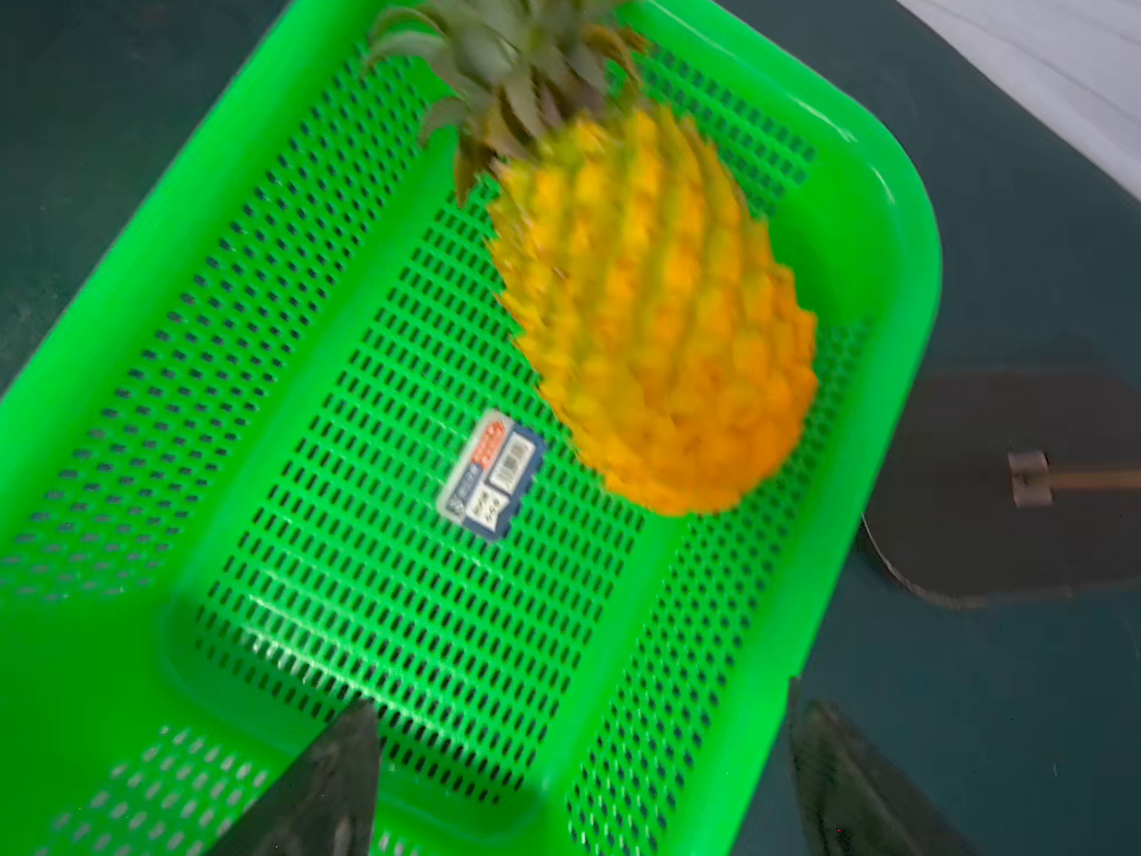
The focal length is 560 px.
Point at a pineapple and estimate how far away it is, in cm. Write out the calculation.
Location: (654, 317)
Endpoints: (494, 237), (698, 133)
Span in the image = √((698 − 494)² + (237 − 133)²) = 229 px
True span ≈ 8.4 cm
Distance from the camera = focal length × true span ÷ span in the image = 560 × 8.4 ÷ 229 = 20.5 cm
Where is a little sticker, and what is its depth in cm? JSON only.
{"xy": [491, 475], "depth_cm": 28.8}
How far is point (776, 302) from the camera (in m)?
0.20
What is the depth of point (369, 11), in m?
0.22
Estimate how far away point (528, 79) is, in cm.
19.4
